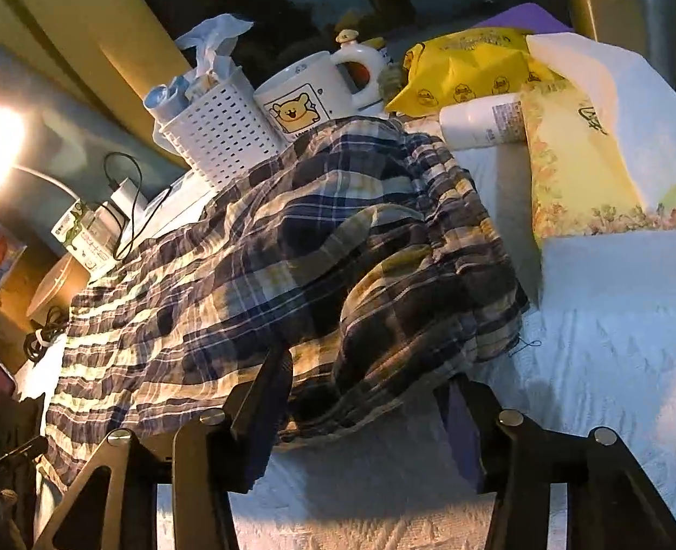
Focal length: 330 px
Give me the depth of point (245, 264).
14.0 cm.
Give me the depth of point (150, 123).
37.1 cm.
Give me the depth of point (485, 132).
19.2 cm.
